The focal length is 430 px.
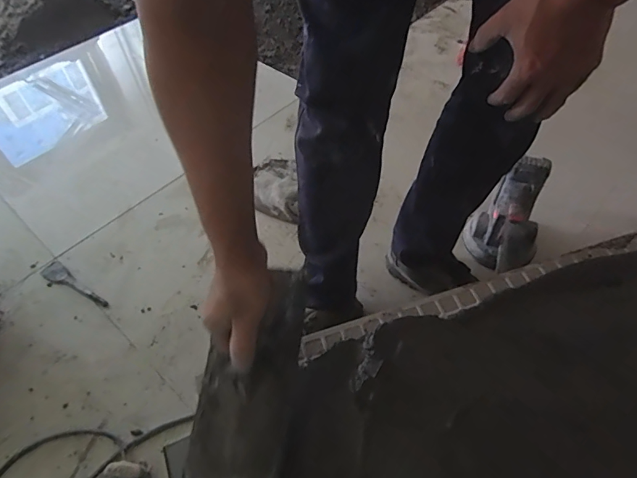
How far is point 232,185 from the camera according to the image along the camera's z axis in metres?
0.413

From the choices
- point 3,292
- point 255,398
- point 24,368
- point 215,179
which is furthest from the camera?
point 3,292

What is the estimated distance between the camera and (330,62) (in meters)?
0.518

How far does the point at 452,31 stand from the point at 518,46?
1.138m

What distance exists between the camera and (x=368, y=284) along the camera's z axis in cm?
84.4

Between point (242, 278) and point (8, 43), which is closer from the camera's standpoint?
point (242, 278)

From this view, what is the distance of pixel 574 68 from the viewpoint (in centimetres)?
43.7

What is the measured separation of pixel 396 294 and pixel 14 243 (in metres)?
1.176

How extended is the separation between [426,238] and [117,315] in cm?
59.6

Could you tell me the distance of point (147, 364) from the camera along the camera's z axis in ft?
2.497

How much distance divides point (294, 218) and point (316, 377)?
0.438m

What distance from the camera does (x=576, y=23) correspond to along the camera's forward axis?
15.78 inches

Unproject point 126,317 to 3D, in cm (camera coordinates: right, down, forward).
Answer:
(-36.5, 15.0, 82.6)

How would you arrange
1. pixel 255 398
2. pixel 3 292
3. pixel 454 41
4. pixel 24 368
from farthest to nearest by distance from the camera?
pixel 454 41
pixel 3 292
pixel 24 368
pixel 255 398

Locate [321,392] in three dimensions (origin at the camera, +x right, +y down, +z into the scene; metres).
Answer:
(0.004, 0.186, 0.520)

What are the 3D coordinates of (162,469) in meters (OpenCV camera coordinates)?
(-0.232, 0.342, 0.643)

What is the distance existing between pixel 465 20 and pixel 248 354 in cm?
141.4

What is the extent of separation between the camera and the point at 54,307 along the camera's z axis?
83.4 cm

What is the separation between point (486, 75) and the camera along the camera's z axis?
503 millimetres

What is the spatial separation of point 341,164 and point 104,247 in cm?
59.4

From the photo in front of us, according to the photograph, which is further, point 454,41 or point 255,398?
point 454,41

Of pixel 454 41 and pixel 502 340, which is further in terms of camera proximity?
pixel 454 41

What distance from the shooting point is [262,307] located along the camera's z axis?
1.459 ft
